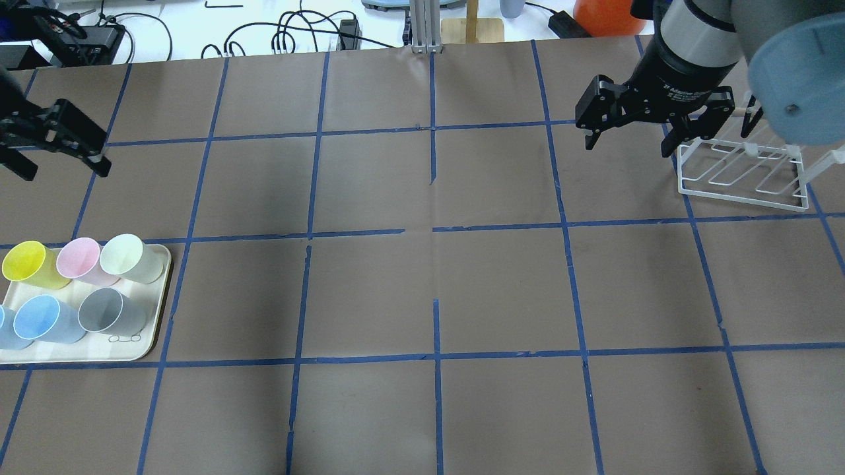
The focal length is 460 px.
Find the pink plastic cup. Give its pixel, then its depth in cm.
(79, 259), 85.1 cm
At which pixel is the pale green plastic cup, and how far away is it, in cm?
(125, 255), 84.8 cm
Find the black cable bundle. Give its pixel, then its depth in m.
(345, 28), 1.204 m
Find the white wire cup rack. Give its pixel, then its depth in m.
(779, 177), 0.887 m
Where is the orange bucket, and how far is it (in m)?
(599, 18), 1.102 m
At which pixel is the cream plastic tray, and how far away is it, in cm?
(89, 347), 82.9 cm
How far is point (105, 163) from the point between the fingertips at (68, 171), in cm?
5.6
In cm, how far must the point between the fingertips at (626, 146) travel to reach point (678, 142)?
5.7
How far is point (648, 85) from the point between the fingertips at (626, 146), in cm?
13.7
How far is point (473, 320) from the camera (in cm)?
80.6
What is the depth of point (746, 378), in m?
0.746
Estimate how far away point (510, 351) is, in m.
0.782
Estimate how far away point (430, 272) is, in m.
0.849
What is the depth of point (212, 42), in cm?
122.0
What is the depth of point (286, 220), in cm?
90.7
